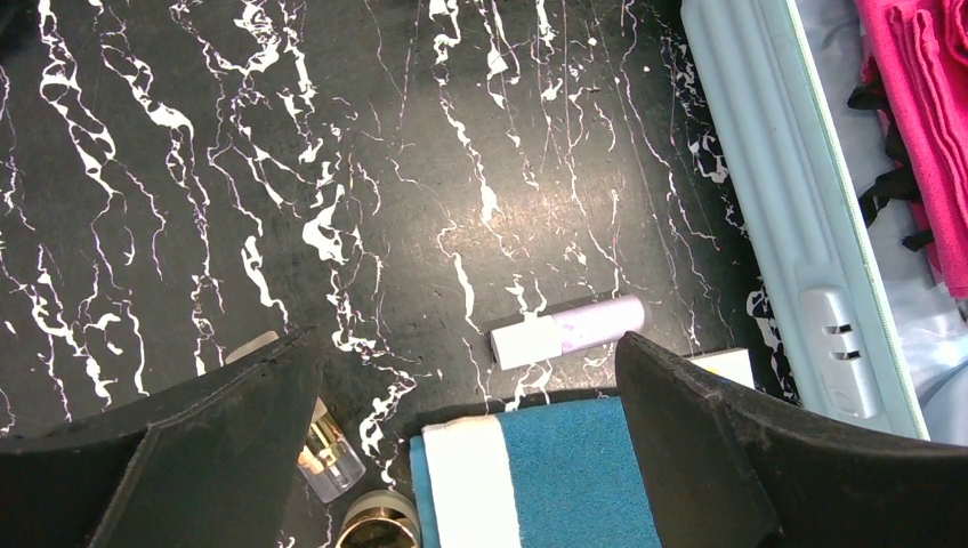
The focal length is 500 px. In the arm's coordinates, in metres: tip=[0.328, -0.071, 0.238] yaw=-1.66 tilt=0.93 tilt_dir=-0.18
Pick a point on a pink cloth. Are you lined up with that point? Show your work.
Pink cloth: at (912, 39)
Where the gripper would land if it went straight down: (434, 316)
Error right in the picture ≈ 0.316 m
Error up in the picture ≈ 0.189 m
Picture right, in the arm's axes = (cos(yaw), sin(yaw)) = (cos(-1.66), sin(-1.66)) = (-0.089, -0.996)
Picture up, in the arm's axes = (-sin(yaw), cos(yaw)) = (0.996, -0.089)
Move = error right × picture right + error up × picture up = 0.316 × (-0.089, -0.996) + 0.189 × (0.996, -0.089) = (0.160, -0.332) m
New position = tip + move = (0.328, -0.071) + (0.160, -0.332) = (0.488, -0.403) m
Length of the move = √(0.160² + (-0.332)²) = 0.369 m
Lined up (within 0.02 m)? 0.369 ≥ 0.02, so no
